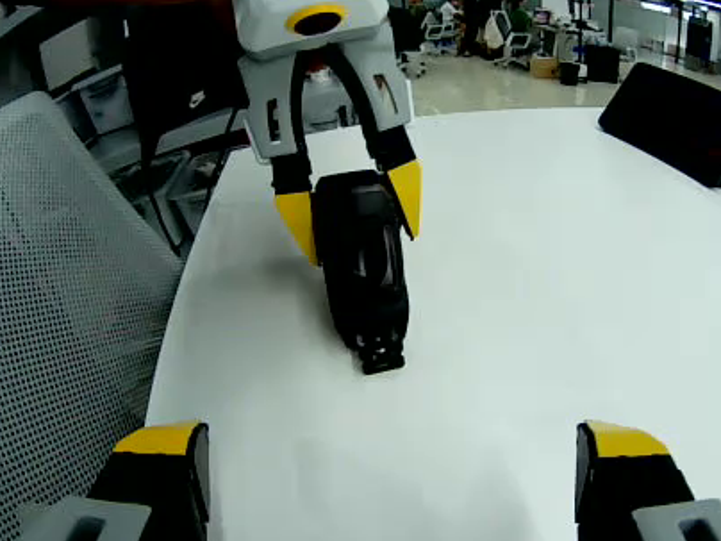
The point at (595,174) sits 36 centimetres from the camera.
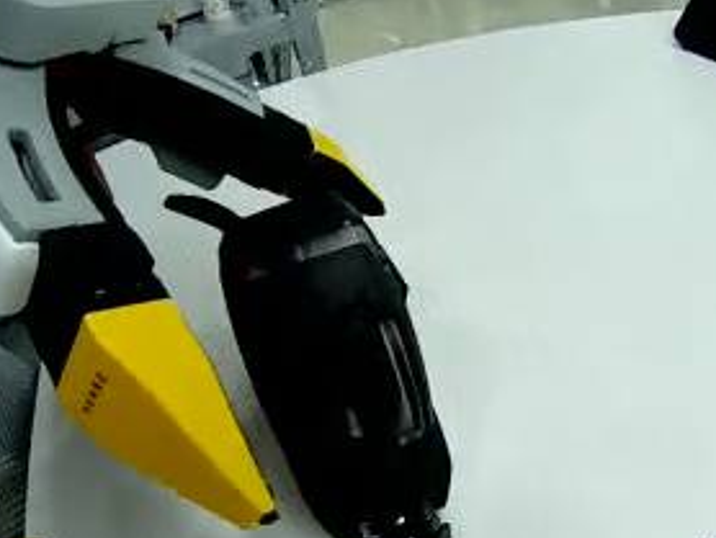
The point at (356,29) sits 322 centimetres from the camera.
